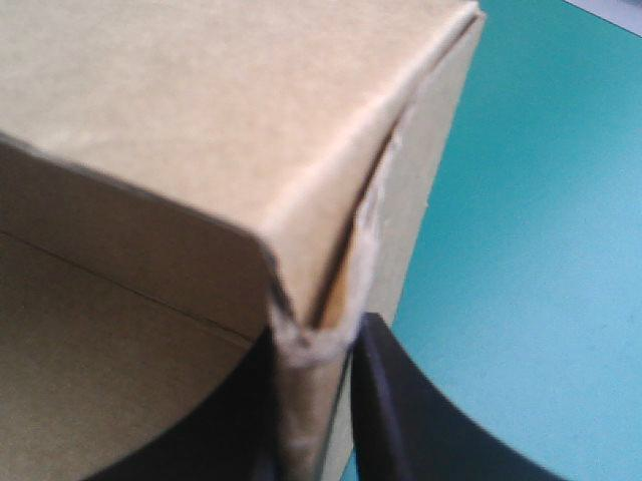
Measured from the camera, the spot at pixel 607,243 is 28.2 cm away.
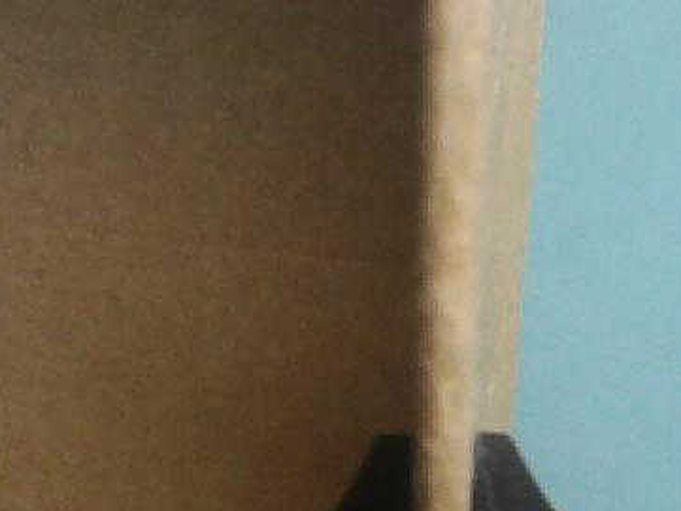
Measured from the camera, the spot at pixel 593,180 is 36.4 cm away.
